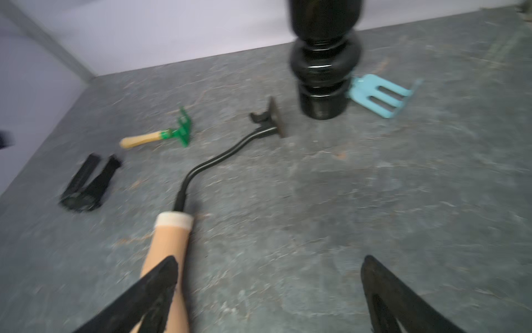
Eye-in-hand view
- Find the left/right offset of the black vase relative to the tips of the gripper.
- 7.4cm right
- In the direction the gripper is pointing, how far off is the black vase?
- Roughly 20.8cm
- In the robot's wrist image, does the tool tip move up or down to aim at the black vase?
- Up
